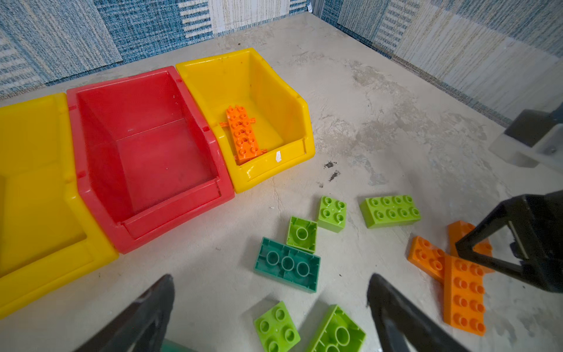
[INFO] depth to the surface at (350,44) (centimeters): 51
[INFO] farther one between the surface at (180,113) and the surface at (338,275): surface at (180,113)
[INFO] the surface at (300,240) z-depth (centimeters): 22
